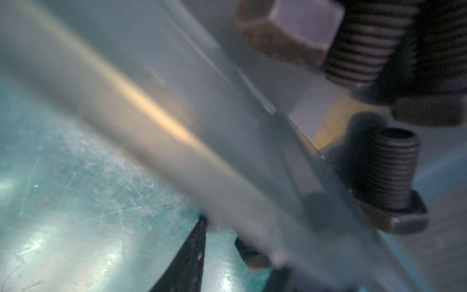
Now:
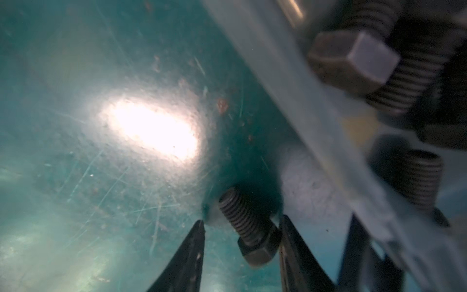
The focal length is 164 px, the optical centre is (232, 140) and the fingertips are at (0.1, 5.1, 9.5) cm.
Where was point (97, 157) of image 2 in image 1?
[36, 166]
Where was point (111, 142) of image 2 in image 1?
[45, 149]
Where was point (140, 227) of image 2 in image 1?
[106, 233]
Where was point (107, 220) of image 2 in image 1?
[69, 228]
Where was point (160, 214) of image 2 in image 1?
[122, 219]
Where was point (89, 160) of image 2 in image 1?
[29, 170]
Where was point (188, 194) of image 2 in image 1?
[147, 196]
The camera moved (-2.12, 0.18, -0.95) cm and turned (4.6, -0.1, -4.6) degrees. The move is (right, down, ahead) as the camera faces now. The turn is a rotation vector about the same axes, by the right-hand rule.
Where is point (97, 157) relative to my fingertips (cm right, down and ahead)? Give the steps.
Match in image 1: (36, 166)
Lens distortion: small
Corrected for the turn = (36, 166) rotated by (-4.6, 0.1, 4.6) degrees = (32, 164)
Parallax in x = 32 - 97 = -65 px
Pixels from centre = 32 - 232 = -200 px
Depth = (focal length × move right - pixels from centre × move ahead) / parallax = (164 × (-2.12) - (-200) × (-0.95)) / (-65) = (-347.68 - 190) / (-65) = -537.68 / (-65) = 8.3 cm
Right of the camera = (x - centre x) × depth / focal length = (97 - 232) × 8.3 / 164 = -6.8 cm
Down from the camera = (y - centre y) × depth / focal length = (157 - 140) × 8.3 / 164 = 0.9 cm
From the fingertips = (right, down, depth) - fingertips = (-6.8, 0.9, 8.3) - (0.1, 5.1, 9.5) = (-6.9, -4.2, -1.2) cm
Between the fingers? no
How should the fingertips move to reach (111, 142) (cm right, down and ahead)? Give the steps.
Match in image 1: (45, 149)
Lens distortion: small
Corrected for the turn = (45, 149) rotated by (-4.6, 0.1, 4.6) degrees = (44, 147)
Parallax in x = 44 - 111 = -67 px
Pixels from centre = 44 - 232 = -188 px
Depth = (focal length × move right - pixels from centre × move ahead) / parallax = (164 × (-2.12) - (-188) × (-0.95)) / (-67) = (-347.68 - 178.6) / (-67) = -526.28 / (-67) = 7.9 cm
Right of the camera = (x - centre x) × depth / focal length = (111 - 232) × 7.9 / 164 = -5.8 cm
Down from the camera = (y - centre y) × depth / focal length = (142 - 140) × 7.9 / 164 = 0.1 cm
From the fingertips = (right, down, depth) - fingertips = (-5.8, 0.1, 7.9) - (0.1, 5.1, 9.5) = (-5.9, -5.0, -1.6) cm
Between the fingers? no
